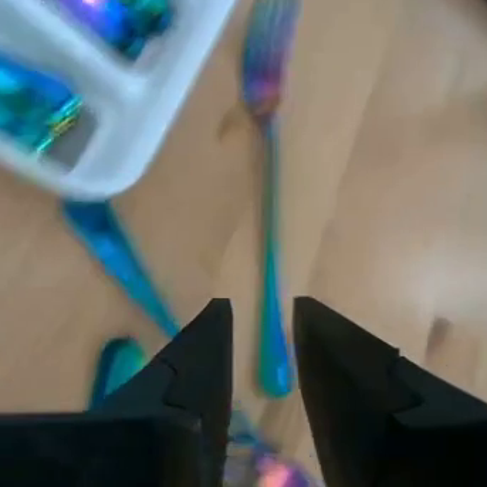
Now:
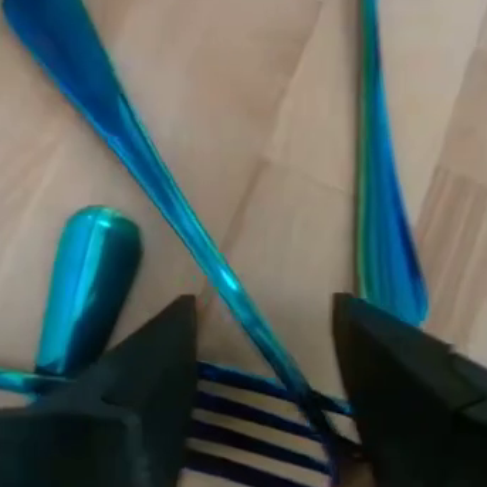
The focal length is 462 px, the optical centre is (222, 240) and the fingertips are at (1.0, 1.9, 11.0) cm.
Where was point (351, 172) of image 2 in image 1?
[255, 308]
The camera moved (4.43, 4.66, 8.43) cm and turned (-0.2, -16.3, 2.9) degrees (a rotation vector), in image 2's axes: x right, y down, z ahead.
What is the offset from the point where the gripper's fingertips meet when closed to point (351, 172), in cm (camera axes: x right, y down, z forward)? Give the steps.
In image 1: (255, 308)
Lens distortion: small
Corrected for the turn = (255, 308) rotated by (0.2, 16.3, -2.9) degrees = (397, 305)
Parallax in y = 305 - 172 = 133 px
Pixels from centre = 305 - 240 = 65 px
Depth = (focal length * move down - pixels from centre * move ahead) / parallax = (462 * 4.66 - 65 * 8.43) / 133 = (2152.92 - 547.95) / 133 = 1604.97 / 133 = 12.1 cm
Right of the camera = (x - centre x) * depth / focal length = (351 - 222) * 12.1 / 462 = 3.4 cm
Down from the camera = (y - centre y) * depth / focal length = (172 - 240) * 12.1 / 462 = -1.8 cm
Offset = (right, down, depth) - fingertips = (3.4, -1.8, 12.1) - (1.0, 1.9, 11.0) = (2.4, -3.7, 1.1) cm
Between the fingers? no
